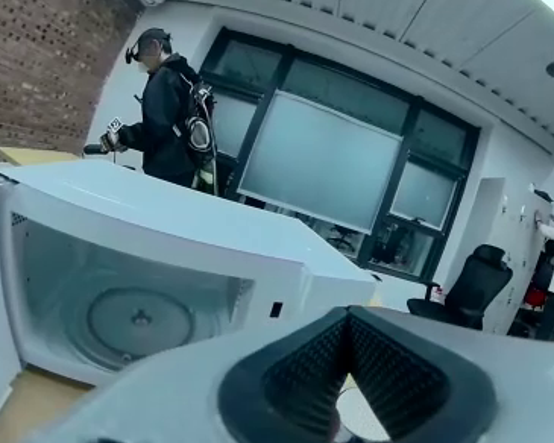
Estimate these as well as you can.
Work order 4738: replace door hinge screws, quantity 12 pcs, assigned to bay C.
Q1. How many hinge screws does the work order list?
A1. 12 pcs

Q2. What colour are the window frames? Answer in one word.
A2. Black

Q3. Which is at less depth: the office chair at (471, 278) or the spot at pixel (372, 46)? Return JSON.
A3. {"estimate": "office chair at (471, 278)"}

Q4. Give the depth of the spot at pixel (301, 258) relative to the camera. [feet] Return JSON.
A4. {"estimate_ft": 1}

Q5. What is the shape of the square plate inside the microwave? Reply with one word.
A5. Round

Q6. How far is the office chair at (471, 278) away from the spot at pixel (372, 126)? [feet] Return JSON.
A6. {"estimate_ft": 6}

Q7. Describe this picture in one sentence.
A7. A gripper's dark, textured fingers are in front of an open, empty white microwave, with a person wearing a cap and backpack standing behind it near large windows.

